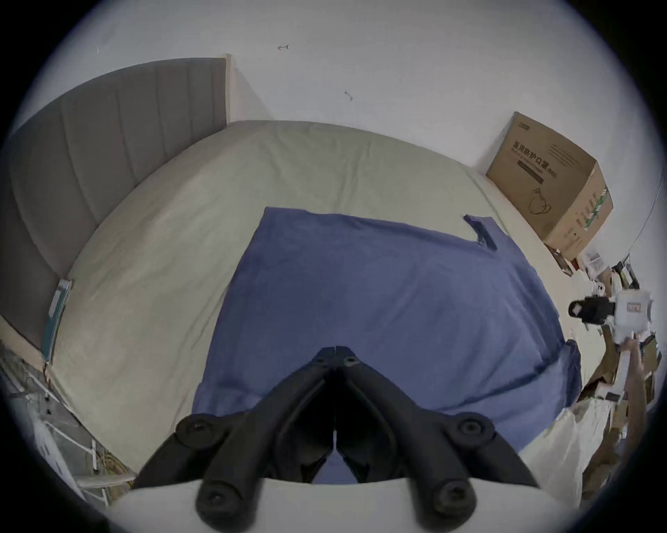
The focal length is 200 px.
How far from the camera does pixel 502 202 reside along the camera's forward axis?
0.62 meters

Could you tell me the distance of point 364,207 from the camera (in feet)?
1.14

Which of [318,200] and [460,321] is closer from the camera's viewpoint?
[460,321]

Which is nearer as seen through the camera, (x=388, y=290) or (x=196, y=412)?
(x=196, y=412)

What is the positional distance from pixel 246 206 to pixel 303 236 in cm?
12.1

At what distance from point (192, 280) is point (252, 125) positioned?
2.659 ft

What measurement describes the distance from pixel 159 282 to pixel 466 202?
0.71 m

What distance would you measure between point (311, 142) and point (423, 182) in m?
0.37

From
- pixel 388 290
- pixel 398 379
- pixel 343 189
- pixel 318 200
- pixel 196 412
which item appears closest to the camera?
pixel 196 412

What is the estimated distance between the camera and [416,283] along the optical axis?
25.7cm

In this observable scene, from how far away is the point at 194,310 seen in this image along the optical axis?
180mm

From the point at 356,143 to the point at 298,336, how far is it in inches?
26.47

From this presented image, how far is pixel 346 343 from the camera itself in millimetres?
191

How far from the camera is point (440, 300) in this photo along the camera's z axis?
24.6 cm

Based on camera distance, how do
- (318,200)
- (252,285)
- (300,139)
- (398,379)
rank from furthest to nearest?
(300,139) → (318,200) → (252,285) → (398,379)

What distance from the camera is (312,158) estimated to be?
45.8 centimetres

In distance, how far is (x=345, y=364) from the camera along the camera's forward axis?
85 millimetres

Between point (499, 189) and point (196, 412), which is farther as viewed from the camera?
point (499, 189)

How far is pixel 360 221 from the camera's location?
31.9 cm

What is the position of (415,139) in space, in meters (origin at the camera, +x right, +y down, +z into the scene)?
(0.418, -0.659, 0.824)

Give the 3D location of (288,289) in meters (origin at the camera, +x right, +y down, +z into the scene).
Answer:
(-0.051, 0.025, 0.218)

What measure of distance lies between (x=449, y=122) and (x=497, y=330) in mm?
1032

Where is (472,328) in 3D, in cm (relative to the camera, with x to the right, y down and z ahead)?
(19.4, 8.5, 22.4)
